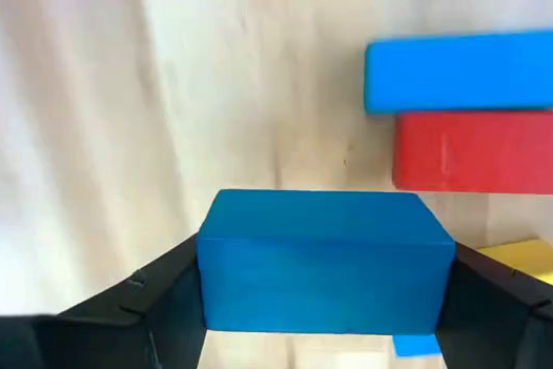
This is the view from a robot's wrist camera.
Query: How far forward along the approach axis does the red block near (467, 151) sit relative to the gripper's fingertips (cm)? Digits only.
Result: 3.2
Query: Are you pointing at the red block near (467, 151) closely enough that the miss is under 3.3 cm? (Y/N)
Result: N
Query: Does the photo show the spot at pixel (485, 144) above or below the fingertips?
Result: above
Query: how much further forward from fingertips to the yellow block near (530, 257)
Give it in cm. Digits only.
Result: 2.6
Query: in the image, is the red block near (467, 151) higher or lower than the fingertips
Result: higher
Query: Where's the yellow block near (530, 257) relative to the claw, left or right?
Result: right
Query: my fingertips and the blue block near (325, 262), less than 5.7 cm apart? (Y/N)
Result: Y
